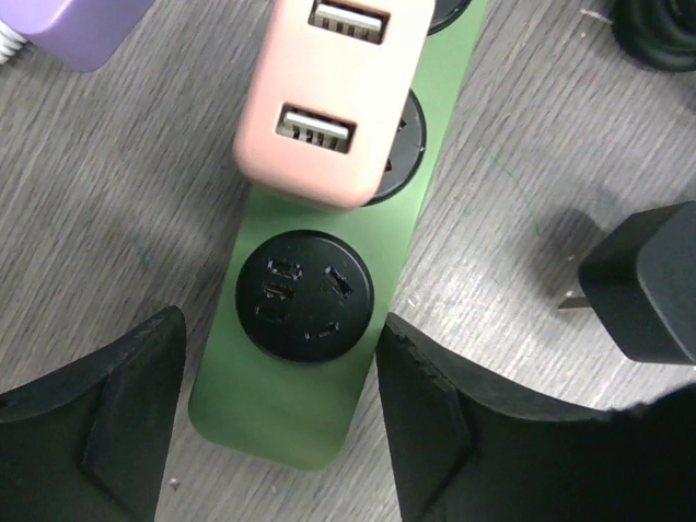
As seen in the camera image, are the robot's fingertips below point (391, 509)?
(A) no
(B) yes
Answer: (A) no
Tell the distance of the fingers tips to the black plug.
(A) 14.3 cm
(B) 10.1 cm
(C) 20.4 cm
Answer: (B) 10.1 cm
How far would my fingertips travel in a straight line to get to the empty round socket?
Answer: 2.9 cm
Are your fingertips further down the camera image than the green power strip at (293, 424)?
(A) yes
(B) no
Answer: (B) no
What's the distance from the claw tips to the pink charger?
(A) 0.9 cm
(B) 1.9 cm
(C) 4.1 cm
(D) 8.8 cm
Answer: (D) 8.8 cm
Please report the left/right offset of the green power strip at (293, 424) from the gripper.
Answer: right by 0.4 cm
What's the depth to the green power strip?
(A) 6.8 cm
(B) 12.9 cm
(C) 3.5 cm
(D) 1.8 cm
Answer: (B) 12.9 cm
